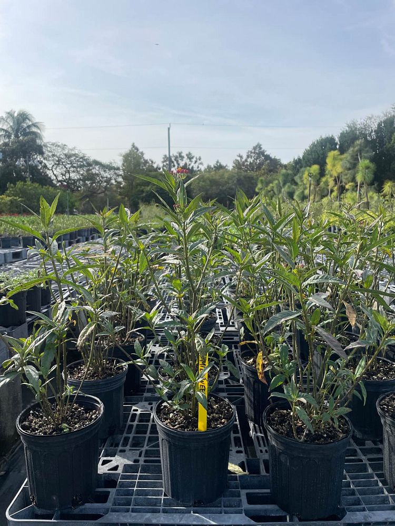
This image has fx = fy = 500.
spatial distance the pot rim at (294, 439) to the plastic nursery pot at (305, 473):
6.5 cm
the plastic nursery pot at (305, 473) z distance from camera:
91.2 cm
object width the yellow plant label:
1.8 cm
